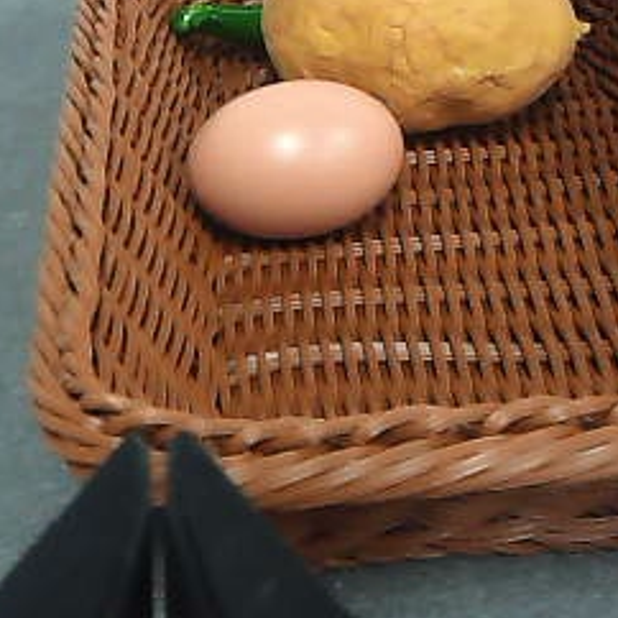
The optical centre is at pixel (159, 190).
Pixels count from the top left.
### Tell me the x, y and z of the pink egg as seen from the camera, in centimeters, with x forward, y left, z up.
(30.7, -3.7, 0.9)

